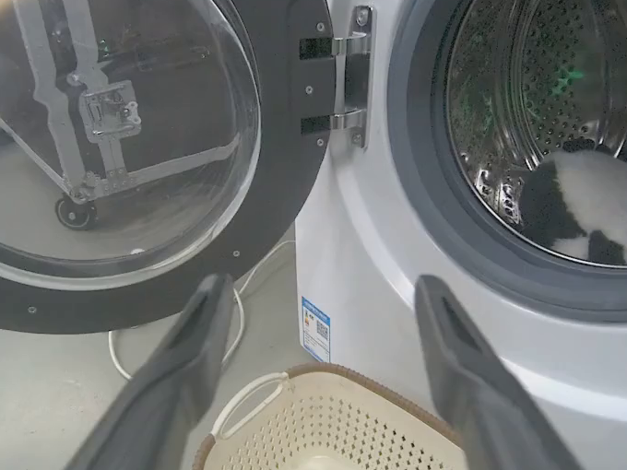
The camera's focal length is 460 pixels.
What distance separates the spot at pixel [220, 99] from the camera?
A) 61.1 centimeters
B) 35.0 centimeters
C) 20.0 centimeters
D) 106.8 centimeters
B
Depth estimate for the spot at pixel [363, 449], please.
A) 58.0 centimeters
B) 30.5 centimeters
A
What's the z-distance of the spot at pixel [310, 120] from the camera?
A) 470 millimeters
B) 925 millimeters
A
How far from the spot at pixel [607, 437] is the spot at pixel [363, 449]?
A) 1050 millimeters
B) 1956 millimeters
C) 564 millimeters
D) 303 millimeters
D
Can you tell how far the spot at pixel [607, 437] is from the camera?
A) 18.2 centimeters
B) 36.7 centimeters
B
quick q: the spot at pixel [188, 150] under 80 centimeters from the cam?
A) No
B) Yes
B
